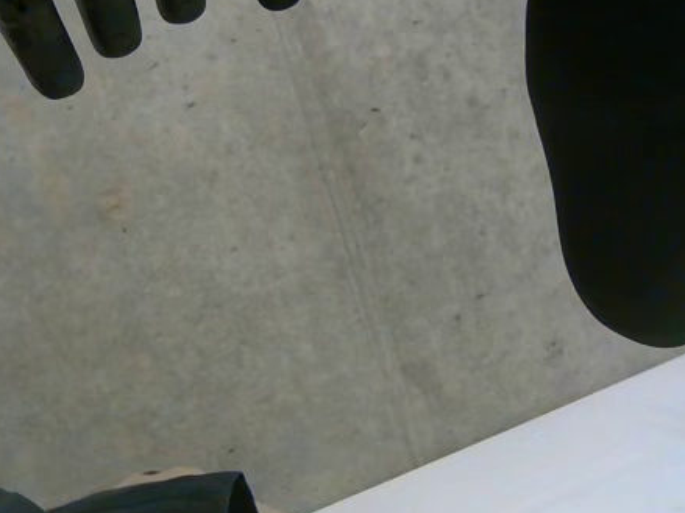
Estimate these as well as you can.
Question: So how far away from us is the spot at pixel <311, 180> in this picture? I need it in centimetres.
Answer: 71.8 centimetres

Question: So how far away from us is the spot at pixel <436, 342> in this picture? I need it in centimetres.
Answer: 76.2 centimetres

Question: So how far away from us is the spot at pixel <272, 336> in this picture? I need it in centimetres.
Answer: 70.8 centimetres

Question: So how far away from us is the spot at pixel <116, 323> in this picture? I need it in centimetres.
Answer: 66.0 centimetres

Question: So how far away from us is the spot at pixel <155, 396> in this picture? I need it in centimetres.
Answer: 67.3 centimetres

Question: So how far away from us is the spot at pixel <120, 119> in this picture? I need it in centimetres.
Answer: 65.8 centimetres

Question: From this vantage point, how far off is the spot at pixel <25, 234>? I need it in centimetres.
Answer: 63.3 centimetres

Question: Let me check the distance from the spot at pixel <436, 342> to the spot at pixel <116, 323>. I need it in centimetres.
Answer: 37.7 centimetres

